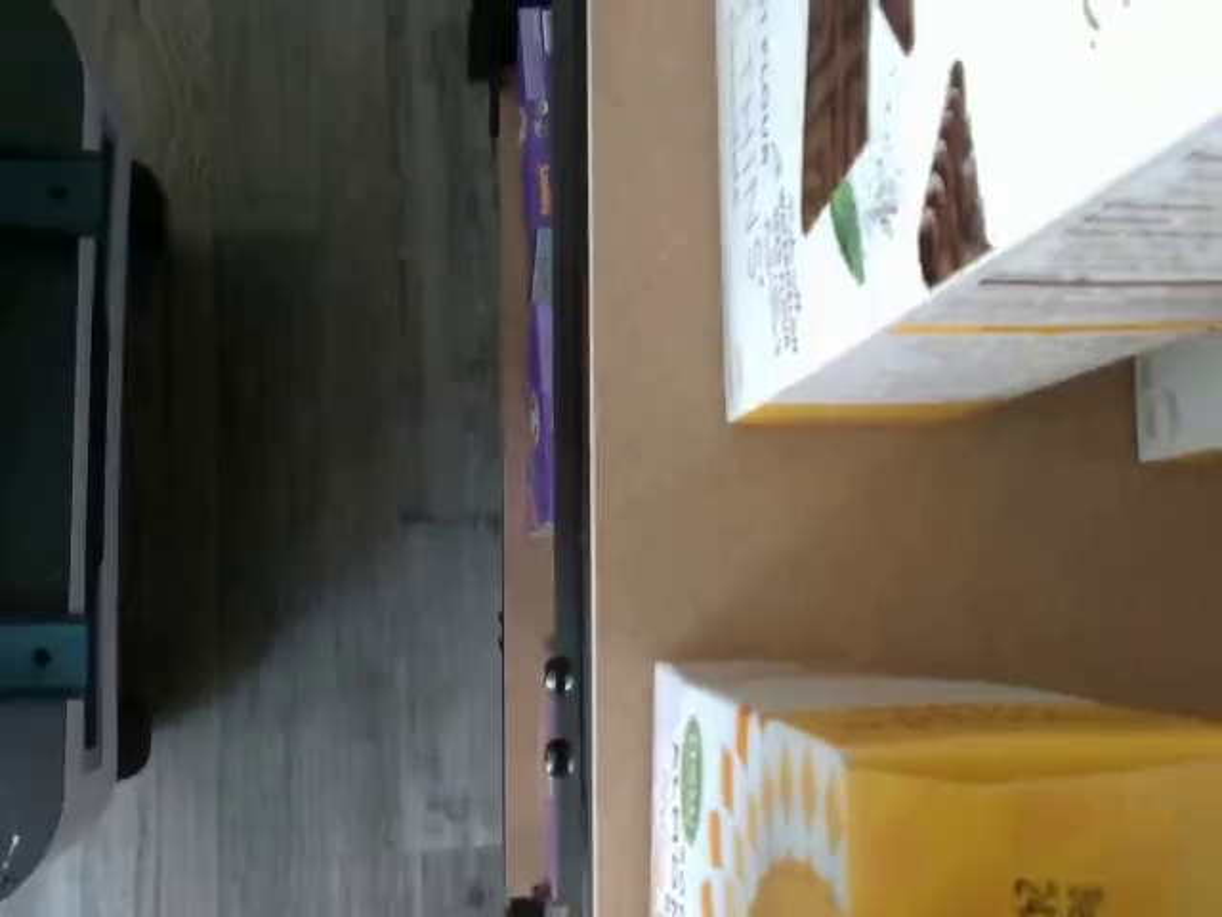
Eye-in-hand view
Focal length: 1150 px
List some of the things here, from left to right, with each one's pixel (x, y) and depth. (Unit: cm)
- gray plastic cart: [77, 214]; 59.1 cm
- purple package: [535, 33]; 71.3 cm
- yellow and white box: [779, 791]; 13.3 cm
- yellow and white box: [930, 207]; 13.4 cm
- yellow and white box: [1179, 386]; 24.2 cm

